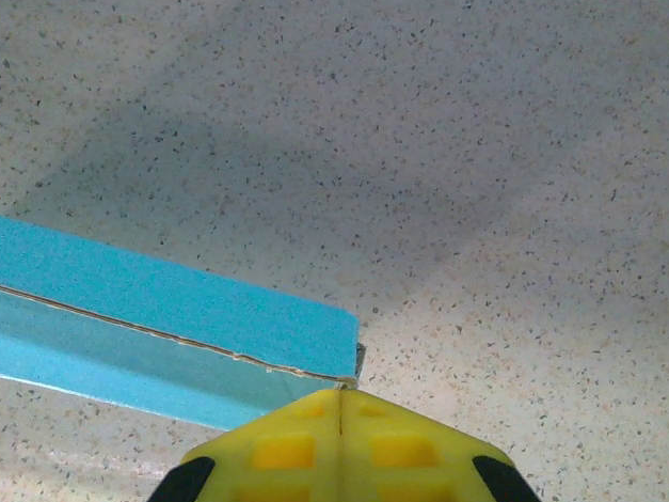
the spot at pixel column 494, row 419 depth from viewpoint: 23.8 cm
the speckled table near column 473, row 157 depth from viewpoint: 25.8 cm
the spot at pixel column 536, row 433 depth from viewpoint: 23.9 cm
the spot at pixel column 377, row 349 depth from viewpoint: 23.8 cm
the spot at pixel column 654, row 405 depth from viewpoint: 24.7 cm
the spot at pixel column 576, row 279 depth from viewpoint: 25.3 cm
